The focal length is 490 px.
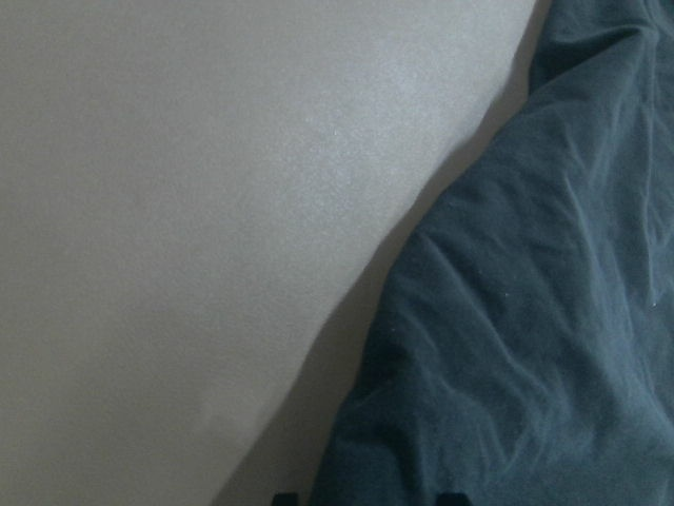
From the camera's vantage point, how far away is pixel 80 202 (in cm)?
12.7

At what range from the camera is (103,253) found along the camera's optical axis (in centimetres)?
12.9

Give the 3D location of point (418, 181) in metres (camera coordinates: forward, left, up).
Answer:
(0.192, -0.032, 0.029)

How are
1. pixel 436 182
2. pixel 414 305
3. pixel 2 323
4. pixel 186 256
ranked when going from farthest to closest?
1. pixel 436 182
2. pixel 414 305
3. pixel 186 256
4. pixel 2 323

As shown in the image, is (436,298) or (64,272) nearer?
(64,272)

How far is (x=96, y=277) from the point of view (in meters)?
0.13

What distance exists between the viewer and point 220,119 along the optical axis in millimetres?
148

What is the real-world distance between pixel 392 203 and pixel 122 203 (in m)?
0.09

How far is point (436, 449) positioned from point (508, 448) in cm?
3.8

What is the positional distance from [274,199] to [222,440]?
7.5 centimetres

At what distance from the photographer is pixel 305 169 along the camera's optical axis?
6.44 inches

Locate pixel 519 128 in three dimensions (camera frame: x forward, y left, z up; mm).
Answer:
(204, -76, 53)

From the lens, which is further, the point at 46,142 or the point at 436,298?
the point at 436,298

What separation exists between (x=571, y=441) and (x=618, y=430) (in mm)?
34

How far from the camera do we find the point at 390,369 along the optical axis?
0.16 metres

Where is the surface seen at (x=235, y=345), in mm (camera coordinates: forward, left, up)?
(148, 31, -27)

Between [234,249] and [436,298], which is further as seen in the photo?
[436,298]

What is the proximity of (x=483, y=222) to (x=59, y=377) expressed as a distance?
149 millimetres

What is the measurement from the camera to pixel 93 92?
129mm

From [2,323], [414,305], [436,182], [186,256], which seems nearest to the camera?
[2,323]

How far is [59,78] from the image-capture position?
0.12m

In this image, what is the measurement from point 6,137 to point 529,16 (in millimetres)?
226

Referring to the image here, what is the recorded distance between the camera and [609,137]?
215 mm
